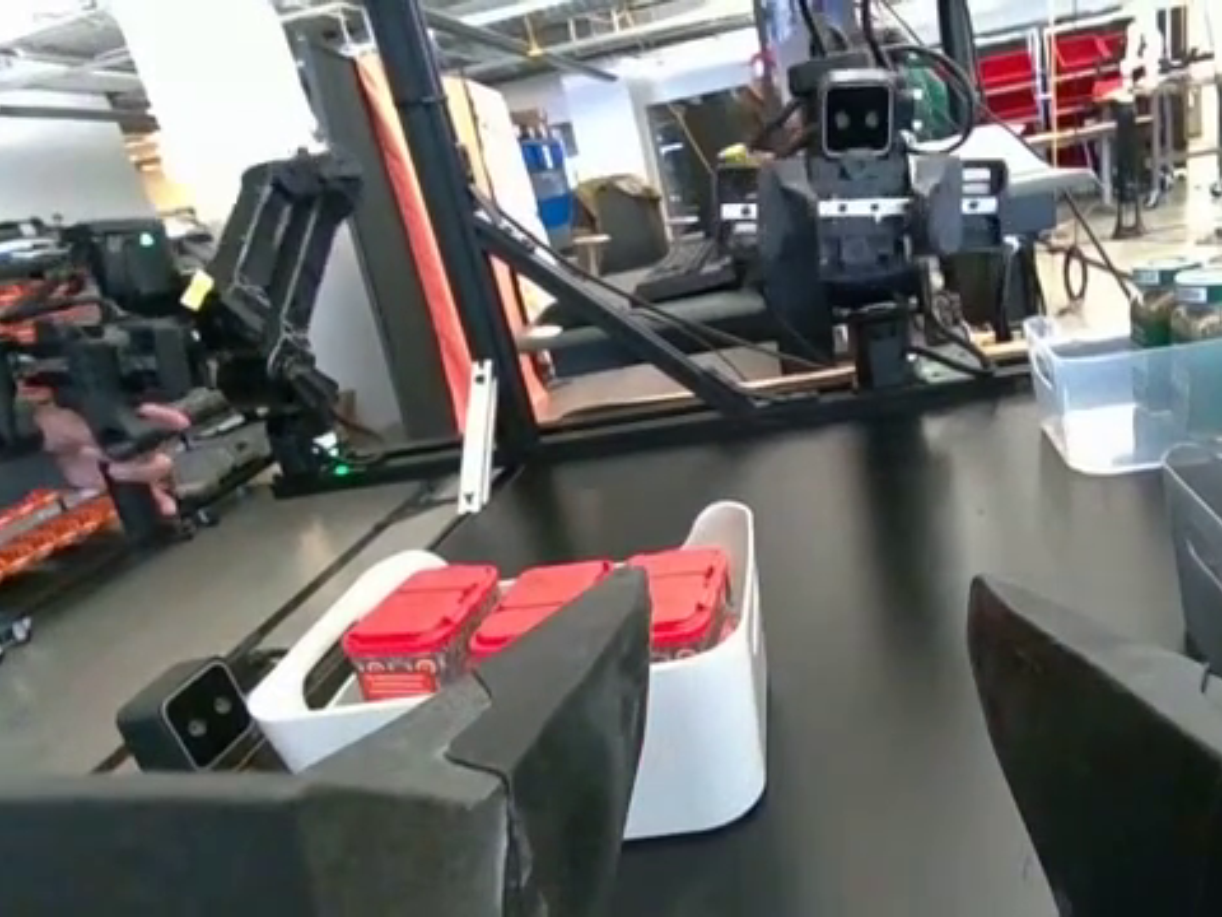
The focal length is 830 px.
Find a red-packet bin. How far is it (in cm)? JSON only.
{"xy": [406, 638], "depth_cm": 33.2}
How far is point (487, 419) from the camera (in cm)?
73.6
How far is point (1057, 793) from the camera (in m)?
0.08
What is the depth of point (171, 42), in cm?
336.1
